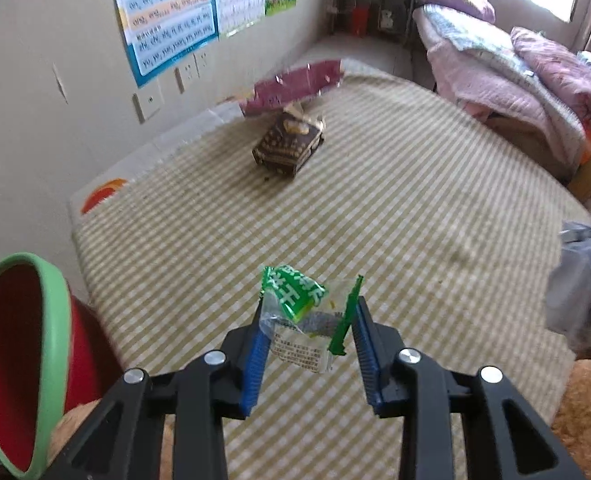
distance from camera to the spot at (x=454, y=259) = 21 cm
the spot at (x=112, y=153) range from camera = 54 cm
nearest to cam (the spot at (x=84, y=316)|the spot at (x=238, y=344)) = the spot at (x=238, y=344)
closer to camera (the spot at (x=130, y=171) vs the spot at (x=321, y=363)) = the spot at (x=321, y=363)
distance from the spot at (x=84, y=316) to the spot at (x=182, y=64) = 74 cm
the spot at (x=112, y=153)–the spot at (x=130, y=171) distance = 38 cm
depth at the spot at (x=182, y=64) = 64 cm
